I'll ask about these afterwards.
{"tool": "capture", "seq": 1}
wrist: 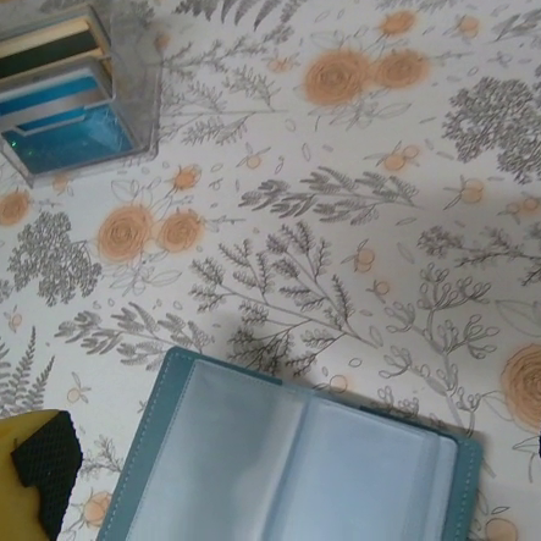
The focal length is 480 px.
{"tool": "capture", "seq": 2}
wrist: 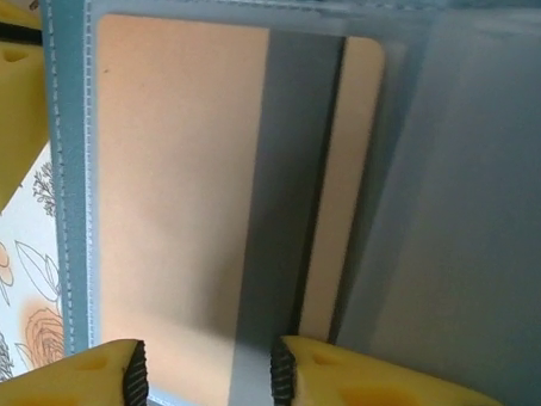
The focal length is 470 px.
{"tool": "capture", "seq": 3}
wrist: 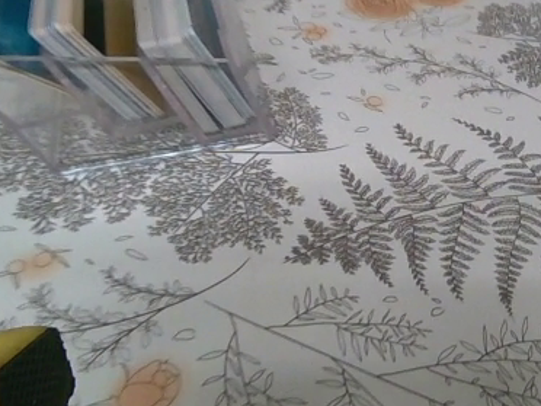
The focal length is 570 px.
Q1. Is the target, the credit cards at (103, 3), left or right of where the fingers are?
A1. left

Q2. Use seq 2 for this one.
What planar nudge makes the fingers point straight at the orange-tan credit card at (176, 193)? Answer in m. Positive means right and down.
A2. (-0.007, -0.029)

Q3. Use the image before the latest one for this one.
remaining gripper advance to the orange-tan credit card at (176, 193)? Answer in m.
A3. 0.016

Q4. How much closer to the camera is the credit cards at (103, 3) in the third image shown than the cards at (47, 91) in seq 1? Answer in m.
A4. 0.065

